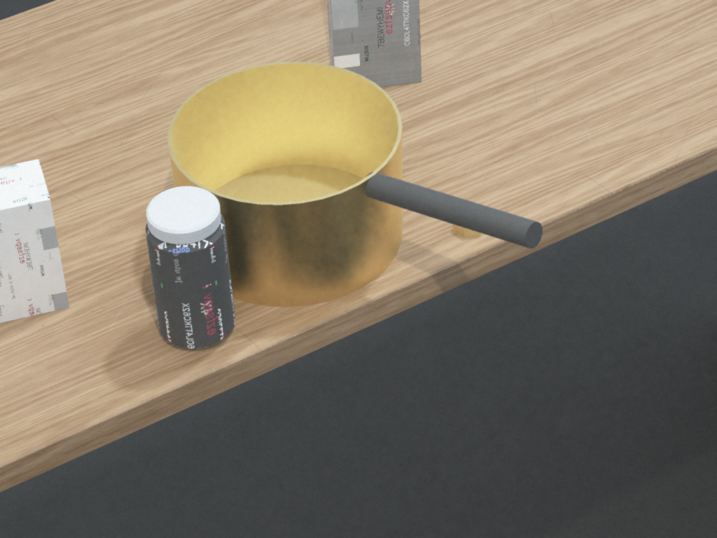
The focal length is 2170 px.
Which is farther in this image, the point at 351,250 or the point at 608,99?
the point at 608,99

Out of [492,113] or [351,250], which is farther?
[492,113]

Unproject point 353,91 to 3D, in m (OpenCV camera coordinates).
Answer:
(-0.004, -0.157, 1.913)

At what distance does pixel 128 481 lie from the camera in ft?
9.877

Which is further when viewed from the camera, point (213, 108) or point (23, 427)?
point (213, 108)

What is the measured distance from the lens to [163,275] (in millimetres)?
1761

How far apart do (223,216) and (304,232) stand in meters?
0.069

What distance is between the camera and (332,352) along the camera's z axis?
3190 mm

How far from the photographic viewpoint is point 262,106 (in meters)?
1.943

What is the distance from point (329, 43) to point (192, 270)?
1.327ft

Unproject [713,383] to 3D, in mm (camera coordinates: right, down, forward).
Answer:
(509, 164, 3106)

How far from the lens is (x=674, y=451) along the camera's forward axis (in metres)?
3.008

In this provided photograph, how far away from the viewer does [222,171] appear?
6.436 feet

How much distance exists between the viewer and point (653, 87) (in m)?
2.061

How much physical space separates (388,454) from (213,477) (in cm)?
24.7

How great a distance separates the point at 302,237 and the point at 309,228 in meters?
0.011

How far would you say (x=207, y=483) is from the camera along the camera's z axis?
3.002m

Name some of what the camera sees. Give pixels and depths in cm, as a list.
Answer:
- pot (307, 157): 198.2 cm
